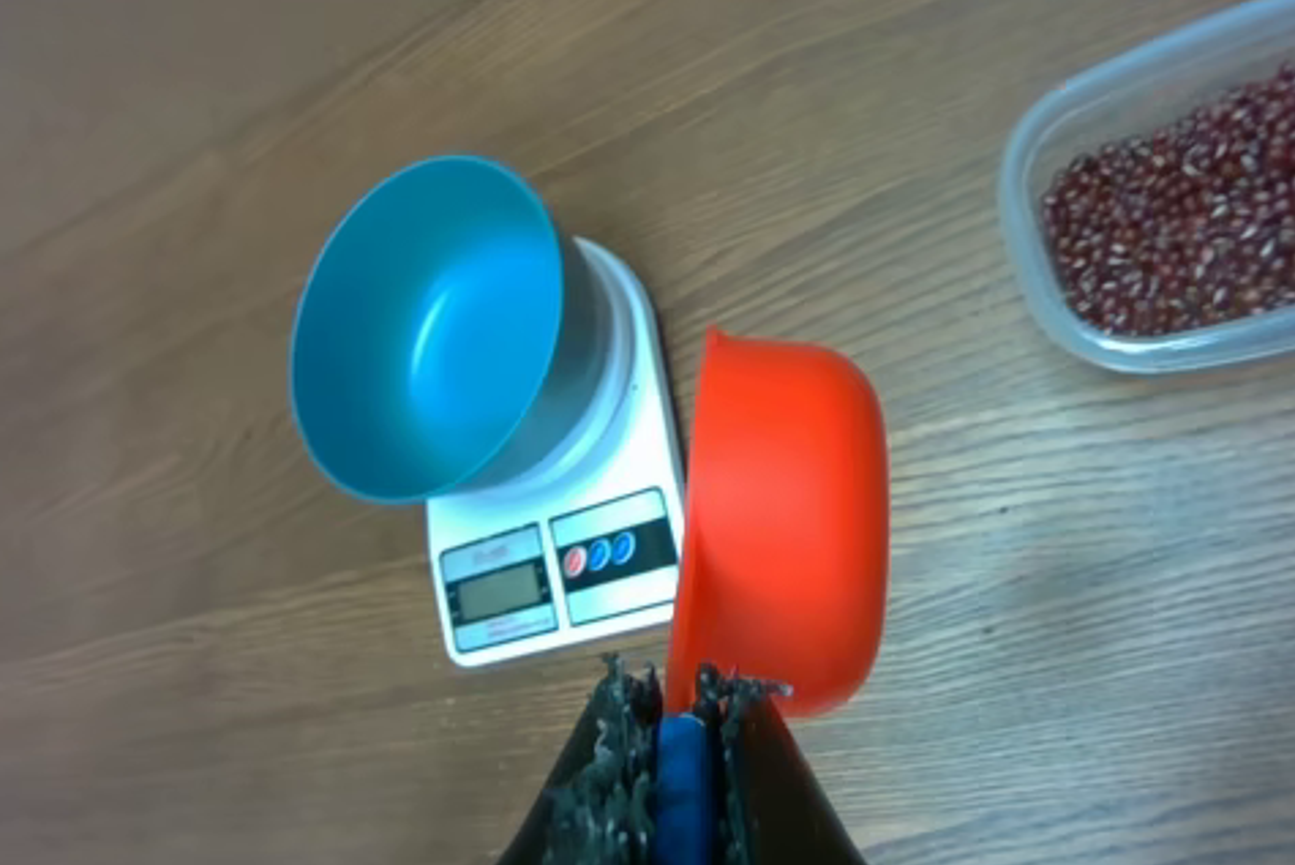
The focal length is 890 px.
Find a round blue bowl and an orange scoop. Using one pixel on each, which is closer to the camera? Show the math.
Round blue bowl: at (448, 342), depth ≈ 48.4 cm
Orange scoop: at (781, 607), depth ≈ 11.6 cm
Compare the depths: 11.6 < 48.4
Closer: orange scoop
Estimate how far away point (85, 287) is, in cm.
74.4
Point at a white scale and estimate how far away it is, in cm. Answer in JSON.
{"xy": [549, 544], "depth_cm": 45.3}
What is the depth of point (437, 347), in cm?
48.5
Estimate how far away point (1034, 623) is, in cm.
36.4
